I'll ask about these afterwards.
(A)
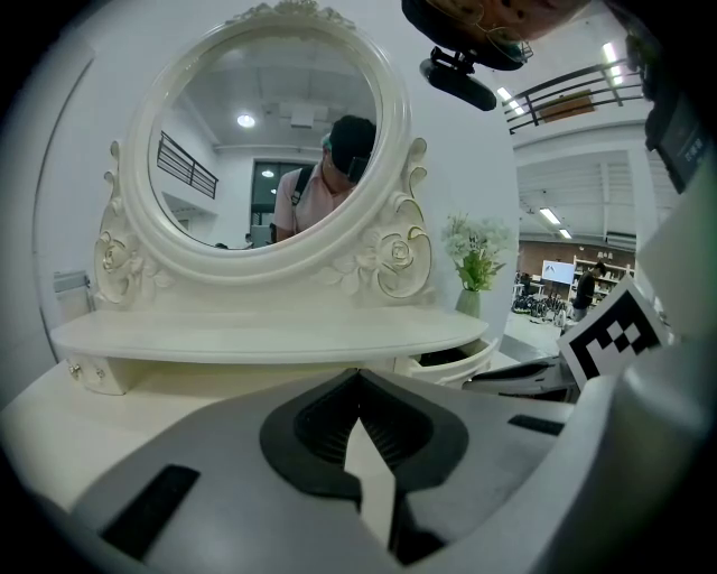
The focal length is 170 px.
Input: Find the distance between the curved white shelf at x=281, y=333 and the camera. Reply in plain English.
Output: 18.7 cm or so.
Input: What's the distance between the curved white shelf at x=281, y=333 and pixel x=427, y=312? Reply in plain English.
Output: Estimated: 23.5 cm.
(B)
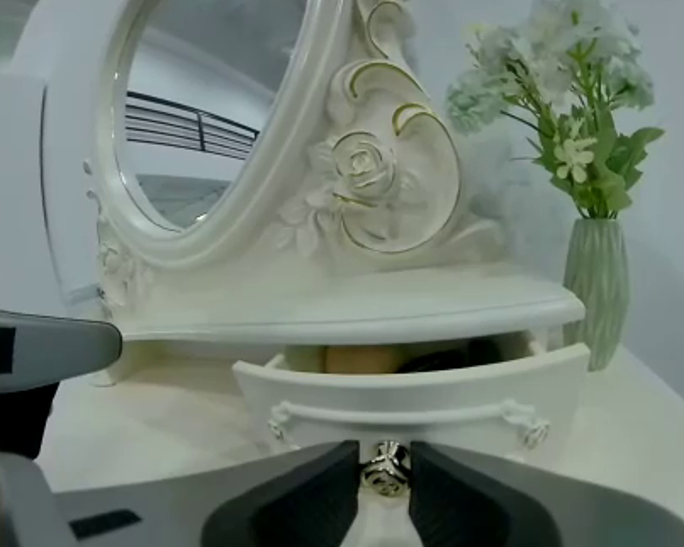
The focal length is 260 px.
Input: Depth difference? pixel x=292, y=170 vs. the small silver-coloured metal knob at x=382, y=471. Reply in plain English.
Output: My estimate is 17.2 cm.
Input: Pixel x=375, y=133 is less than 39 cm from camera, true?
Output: Yes
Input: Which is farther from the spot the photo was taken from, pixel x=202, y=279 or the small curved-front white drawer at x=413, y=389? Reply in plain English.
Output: Pixel x=202, y=279 is farther.
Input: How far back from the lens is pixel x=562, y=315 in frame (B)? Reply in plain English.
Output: Approximately 8.5 cm.
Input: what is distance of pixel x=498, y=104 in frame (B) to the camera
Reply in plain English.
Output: Around 12.2 cm.
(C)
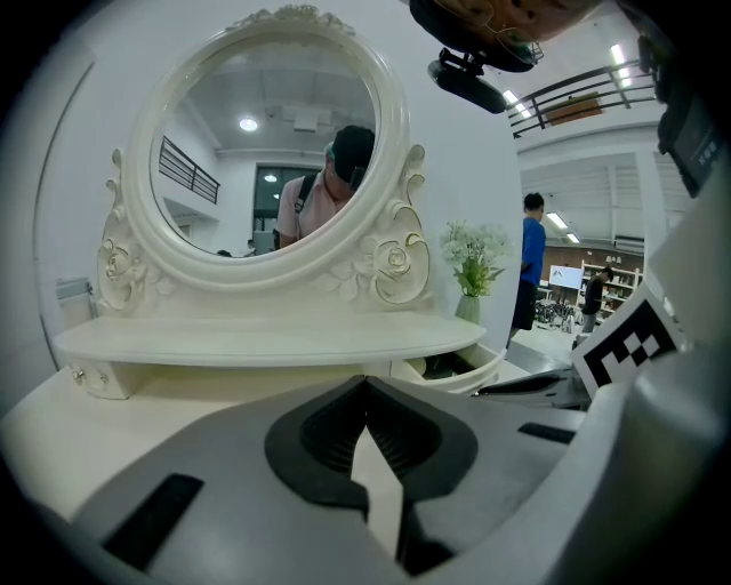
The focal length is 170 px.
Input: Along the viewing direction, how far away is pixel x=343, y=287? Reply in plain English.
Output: Roughly 28.4 cm from the viewpoint.
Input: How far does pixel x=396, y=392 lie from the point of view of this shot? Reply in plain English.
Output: Pixel x=396, y=392 sits about 8.4 cm away.
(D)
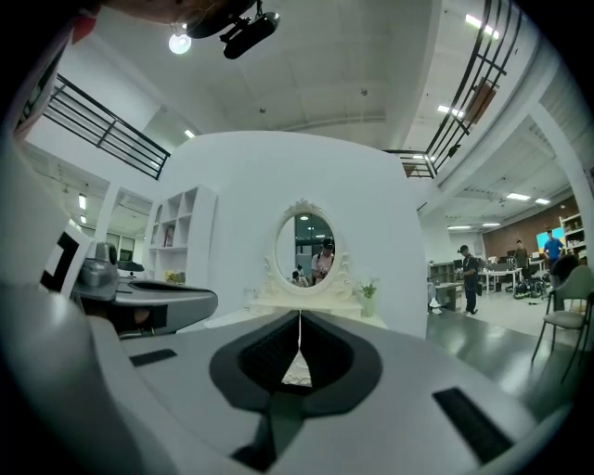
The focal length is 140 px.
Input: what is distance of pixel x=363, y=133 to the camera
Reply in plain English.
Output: Around 395.1 cm.
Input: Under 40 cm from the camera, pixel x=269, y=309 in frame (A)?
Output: Yes
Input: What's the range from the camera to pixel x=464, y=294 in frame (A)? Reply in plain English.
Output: Depth: 32.2 cm.
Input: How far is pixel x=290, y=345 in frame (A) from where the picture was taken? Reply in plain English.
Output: Estimated at 16.1 cm.
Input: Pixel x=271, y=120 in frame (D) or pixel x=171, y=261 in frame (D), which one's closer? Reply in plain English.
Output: That would be pixel x=171, y=261 in frame (D).
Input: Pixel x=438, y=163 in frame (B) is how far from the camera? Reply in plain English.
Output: Approximately 20.4 cm.
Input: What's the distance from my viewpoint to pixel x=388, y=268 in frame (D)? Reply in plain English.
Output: Its depth is about 84.9 cm.
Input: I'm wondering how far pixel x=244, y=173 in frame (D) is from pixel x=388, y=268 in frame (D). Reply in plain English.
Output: Roughly 156.2 cm in a straight line.
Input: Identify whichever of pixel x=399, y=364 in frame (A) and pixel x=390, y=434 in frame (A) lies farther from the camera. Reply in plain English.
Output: Pixel x=399, y=364 in frame (A), by depth.
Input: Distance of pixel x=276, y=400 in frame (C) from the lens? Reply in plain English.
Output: It's roughly 7.4 cm from the lens.
